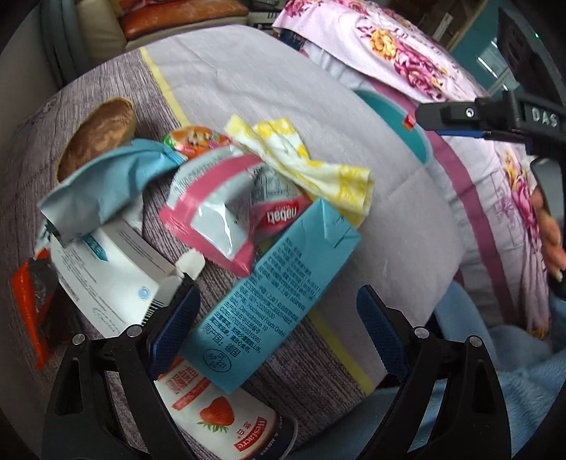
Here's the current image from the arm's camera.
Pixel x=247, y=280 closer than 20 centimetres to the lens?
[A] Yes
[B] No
A

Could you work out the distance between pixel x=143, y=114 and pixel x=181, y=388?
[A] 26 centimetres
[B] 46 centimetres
A

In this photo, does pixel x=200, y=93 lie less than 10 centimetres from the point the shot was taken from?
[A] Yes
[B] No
B

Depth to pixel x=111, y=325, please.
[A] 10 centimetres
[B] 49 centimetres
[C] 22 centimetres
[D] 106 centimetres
A

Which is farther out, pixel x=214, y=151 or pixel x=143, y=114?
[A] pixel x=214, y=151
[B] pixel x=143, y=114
B

